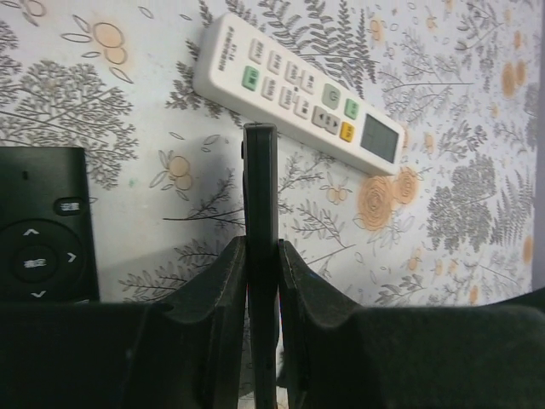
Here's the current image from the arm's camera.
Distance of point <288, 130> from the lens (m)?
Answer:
Estimated at 0.181 meters.
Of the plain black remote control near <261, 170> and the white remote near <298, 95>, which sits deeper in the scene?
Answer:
My answer is the white remote.
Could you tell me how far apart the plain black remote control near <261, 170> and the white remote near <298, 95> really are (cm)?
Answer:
Close to 7.1 centimeters.
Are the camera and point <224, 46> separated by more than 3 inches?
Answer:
yes
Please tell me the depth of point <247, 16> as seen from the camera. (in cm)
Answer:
About 17.2 centimeters.
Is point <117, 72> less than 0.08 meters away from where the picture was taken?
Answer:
no
